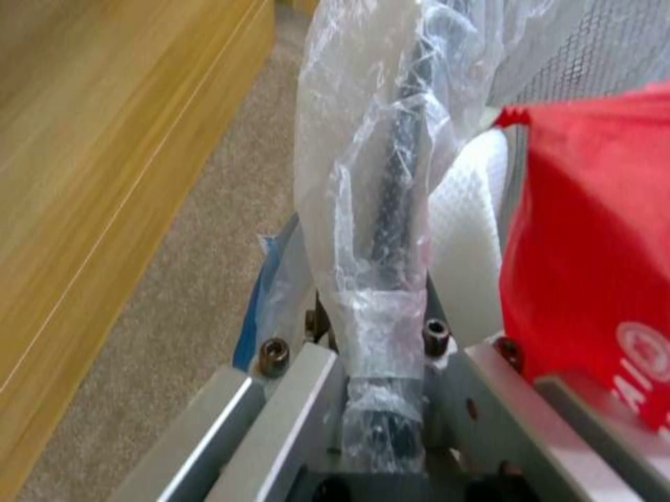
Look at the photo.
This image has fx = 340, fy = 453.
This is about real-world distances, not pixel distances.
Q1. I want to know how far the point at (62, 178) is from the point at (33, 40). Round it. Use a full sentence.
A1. The point at (62, 178) and the point at (33, 40) sit about 0.16 m from each other.

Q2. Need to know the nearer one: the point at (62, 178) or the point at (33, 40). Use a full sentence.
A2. Of the point at (62, 178) and the point at (33, 40), the lower depth value goes to the point at (62, 178).

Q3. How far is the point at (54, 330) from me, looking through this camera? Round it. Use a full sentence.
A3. The camera sees the point at (54, 330) at a depth of 0.31 m.

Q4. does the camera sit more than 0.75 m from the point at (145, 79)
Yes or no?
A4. no

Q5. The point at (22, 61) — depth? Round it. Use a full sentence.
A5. The point at (22, 61) sits 0.38 m from the camera.

